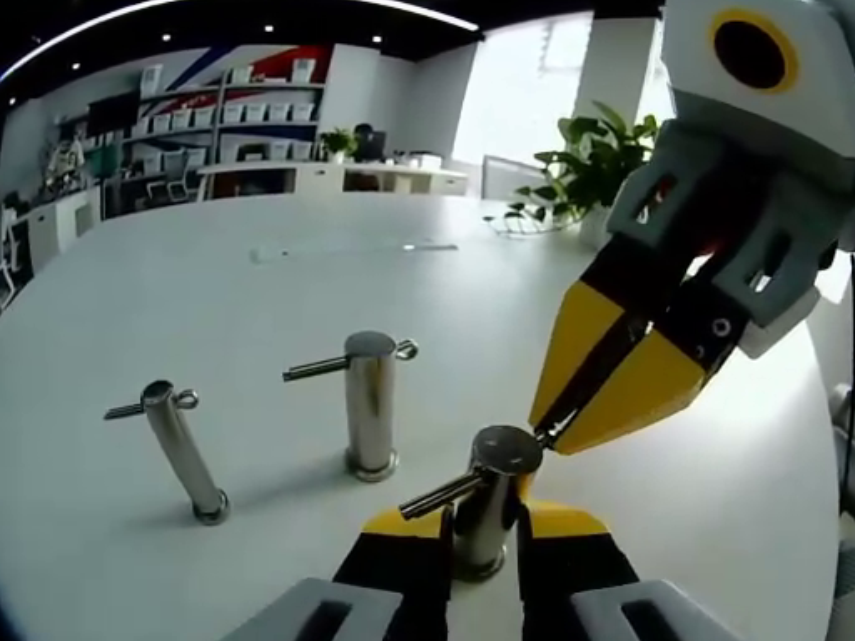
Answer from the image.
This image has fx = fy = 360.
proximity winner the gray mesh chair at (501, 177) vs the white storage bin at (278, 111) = gray mesh chair
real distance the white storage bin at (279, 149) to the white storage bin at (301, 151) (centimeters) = 33
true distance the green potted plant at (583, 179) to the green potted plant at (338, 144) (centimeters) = 289
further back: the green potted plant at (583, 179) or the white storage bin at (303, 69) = white storage bin
